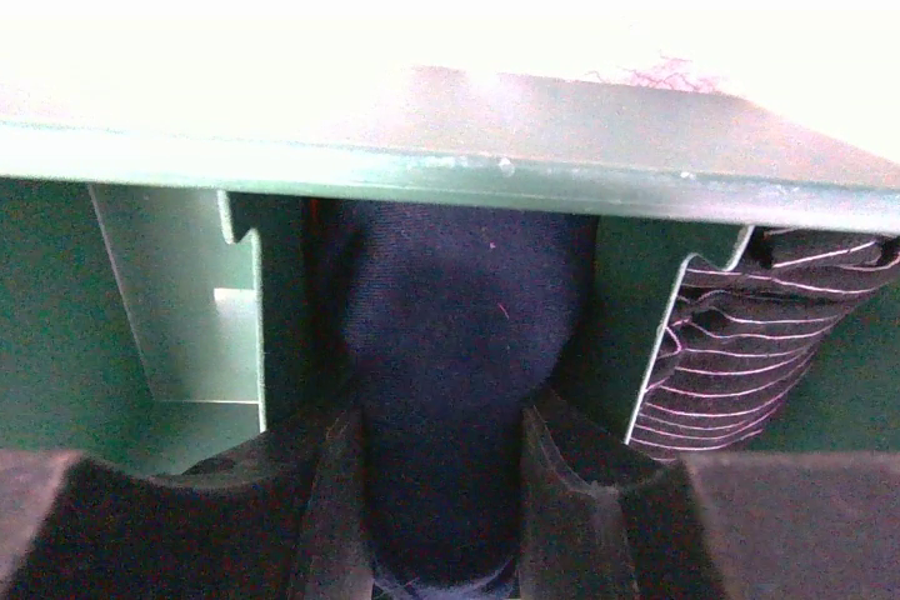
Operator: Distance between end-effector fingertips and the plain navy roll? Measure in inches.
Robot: 2.4 inches.
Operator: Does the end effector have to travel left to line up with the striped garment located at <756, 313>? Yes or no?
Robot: No.
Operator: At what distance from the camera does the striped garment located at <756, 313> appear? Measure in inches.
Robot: 3.8 inches.
